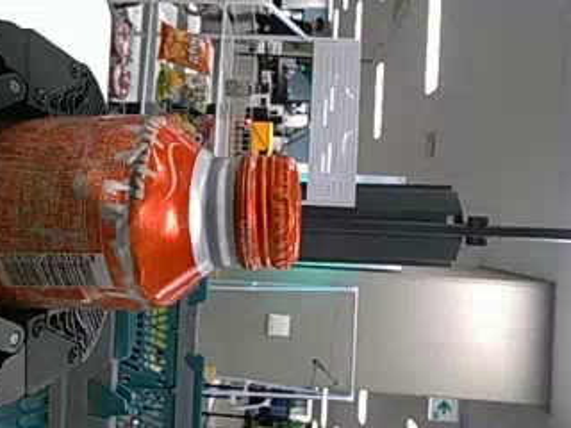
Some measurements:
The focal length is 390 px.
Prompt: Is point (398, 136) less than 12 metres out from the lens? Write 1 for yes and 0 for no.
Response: 1

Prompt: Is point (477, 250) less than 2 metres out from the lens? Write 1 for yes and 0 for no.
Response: 0

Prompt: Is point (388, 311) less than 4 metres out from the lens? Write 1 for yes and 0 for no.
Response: 1

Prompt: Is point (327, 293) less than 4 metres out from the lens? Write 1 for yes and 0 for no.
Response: 1

